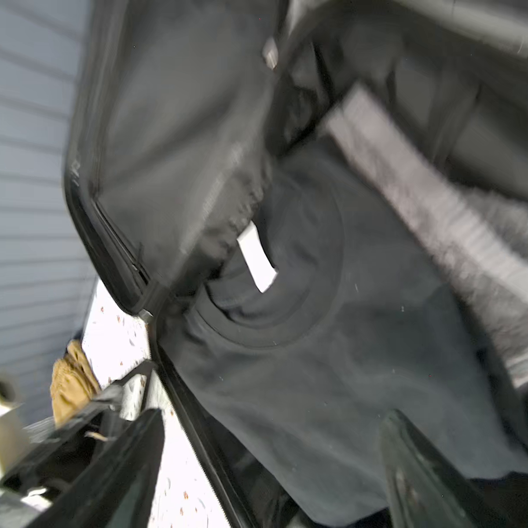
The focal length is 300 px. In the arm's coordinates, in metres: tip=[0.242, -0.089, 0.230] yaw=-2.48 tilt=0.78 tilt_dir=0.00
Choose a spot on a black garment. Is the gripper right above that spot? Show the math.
Black garment: at (356, 342)
Spot straight below the gripper: (388, 333)
Offset right in the picture ≈ -0.024 m
Offset up in the picture ≈ -0.011 m
Picture right, in the arm's axes = (cos(yaw), sin(yaw)) = (cos(-2.48), sin(-2.48)) = (-0.789, -0.614)
Picture up, in the arm's axes = (-sin(yaw), cos(yaw)) = (0.614, -0.789)
Move = offset right · picture right + offset up · picture up = -0.024 · (-0.789, -0.614) + (-0.011) · (0.614, -0.789) = (0.012, 0.023) m
Target = tip + move = (0.242, -0.089) + (0.012, 0.023) = (0.254, -0.066) m
Length of the move = √(0.012² + 0.023²) = 0.026 m
Lined up (within 0.02 m)? 0.026 ≥ 0.02, so no
